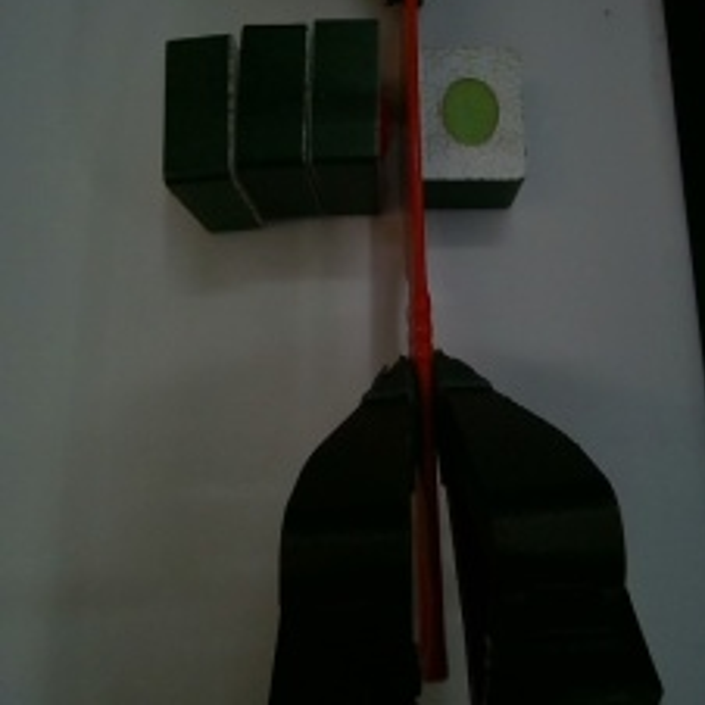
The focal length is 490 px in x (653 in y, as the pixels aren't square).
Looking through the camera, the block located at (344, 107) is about 143 mm away.
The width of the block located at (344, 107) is 19 mm.
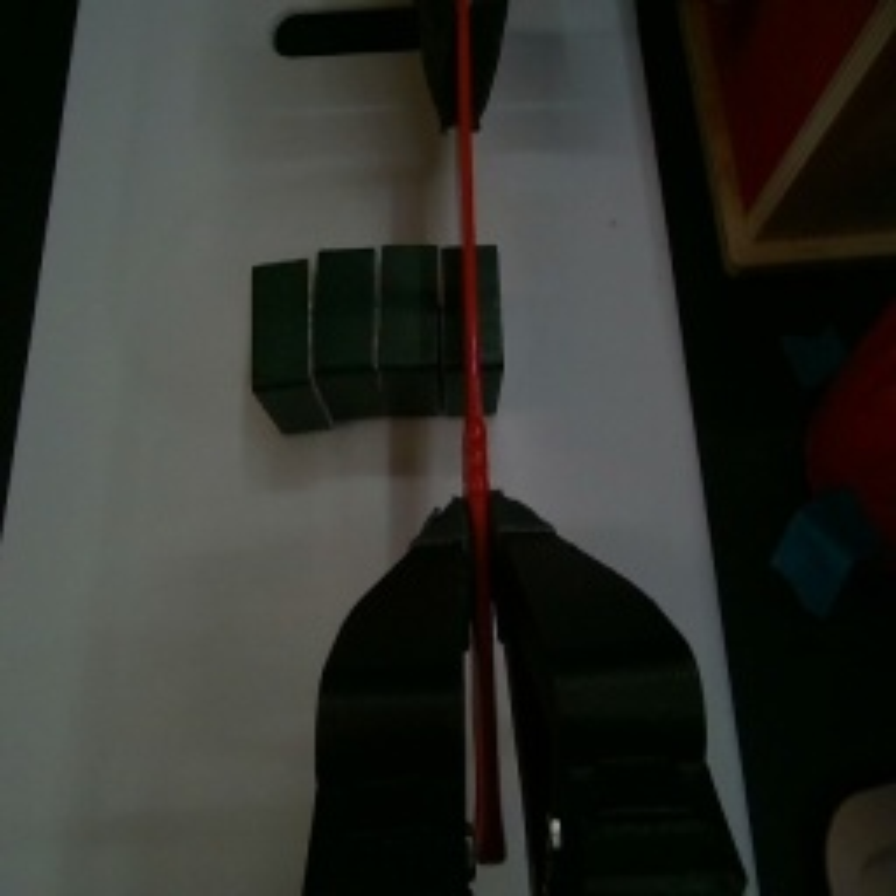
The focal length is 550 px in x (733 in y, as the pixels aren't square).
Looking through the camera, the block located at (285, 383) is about 186 mm away.
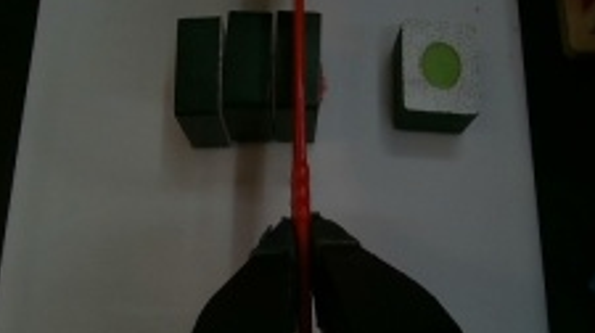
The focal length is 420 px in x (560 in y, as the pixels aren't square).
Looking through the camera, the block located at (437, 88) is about 206 mm away.
